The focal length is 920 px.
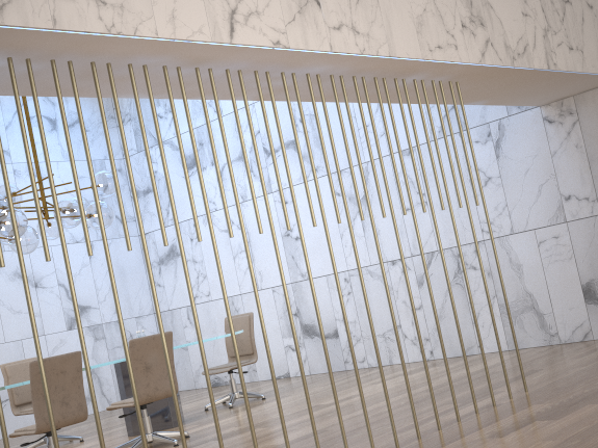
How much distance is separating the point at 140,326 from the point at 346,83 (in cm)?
833

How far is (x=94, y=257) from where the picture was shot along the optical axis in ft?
45.1

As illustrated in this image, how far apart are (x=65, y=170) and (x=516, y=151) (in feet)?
22.6

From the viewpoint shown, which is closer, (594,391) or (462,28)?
(594,391)

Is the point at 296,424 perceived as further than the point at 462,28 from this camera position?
Yes

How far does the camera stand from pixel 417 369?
10.3 meters

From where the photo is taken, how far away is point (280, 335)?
12.6 m

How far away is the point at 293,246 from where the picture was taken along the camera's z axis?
40.3ft

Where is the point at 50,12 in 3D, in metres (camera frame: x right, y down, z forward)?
(-1.15, -0.97, 4.22)

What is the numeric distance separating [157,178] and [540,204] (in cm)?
629

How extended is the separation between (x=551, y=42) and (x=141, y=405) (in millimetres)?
4780

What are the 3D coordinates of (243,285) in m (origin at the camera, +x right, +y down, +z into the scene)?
(-0.78, 0.87, 12.98)

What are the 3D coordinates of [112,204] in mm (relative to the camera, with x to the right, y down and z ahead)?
(-2888, -306, 14206)

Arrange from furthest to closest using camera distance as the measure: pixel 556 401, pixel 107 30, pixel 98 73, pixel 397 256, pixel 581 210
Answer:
pixel 397 256 > pixel 581 210 > pixel 556 401 > pixel 98 73 > pixel 107 30

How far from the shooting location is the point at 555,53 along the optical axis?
802cm

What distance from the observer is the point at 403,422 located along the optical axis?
681cm

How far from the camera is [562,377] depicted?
7.45 metres

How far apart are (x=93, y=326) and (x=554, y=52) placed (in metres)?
8.14

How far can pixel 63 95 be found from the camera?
5.37 metres

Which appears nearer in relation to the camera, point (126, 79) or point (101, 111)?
point (101, 111)

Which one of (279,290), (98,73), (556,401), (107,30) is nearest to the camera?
(107,30)

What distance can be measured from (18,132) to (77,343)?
318 centimetres

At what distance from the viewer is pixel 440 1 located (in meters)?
6.79
